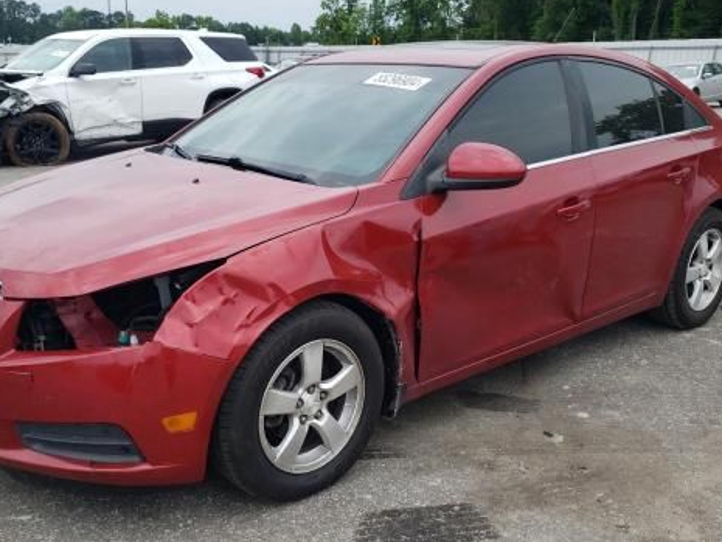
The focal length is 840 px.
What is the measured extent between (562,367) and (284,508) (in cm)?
199

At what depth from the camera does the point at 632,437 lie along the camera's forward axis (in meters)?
3.66

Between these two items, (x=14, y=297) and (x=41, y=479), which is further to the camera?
(x=41, y=479)

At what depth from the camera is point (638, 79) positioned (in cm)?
454

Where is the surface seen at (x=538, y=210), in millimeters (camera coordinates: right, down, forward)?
(764, -262, 3682)

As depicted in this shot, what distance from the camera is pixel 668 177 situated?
444cm

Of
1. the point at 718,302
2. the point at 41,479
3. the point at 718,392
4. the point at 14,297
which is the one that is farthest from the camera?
the point at 718,302

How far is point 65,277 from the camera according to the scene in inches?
103

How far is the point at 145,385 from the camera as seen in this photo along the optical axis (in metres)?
2.61

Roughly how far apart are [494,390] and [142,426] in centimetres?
199

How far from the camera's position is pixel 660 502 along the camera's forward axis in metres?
3.13

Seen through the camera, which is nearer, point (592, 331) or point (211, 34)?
point (592, 331)

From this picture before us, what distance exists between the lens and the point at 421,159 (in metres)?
3.32

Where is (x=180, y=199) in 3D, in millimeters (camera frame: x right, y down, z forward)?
(-678, -269, 3132)

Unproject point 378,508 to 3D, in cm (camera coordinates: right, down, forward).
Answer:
(6, 85, 302)

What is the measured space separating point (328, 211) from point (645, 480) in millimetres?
1606

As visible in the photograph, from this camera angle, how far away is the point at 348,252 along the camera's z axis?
303 cm

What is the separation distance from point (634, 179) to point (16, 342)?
2.98 meters

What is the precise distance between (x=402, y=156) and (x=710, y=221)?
7.81 feet

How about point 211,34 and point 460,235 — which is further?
point 211,34

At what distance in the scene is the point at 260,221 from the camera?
114 inches

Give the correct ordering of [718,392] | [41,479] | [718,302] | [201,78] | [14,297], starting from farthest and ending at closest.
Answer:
[201,78] → [718,302] → [718,392] → [41,479] → [14,297]

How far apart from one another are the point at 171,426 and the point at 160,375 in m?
0.18
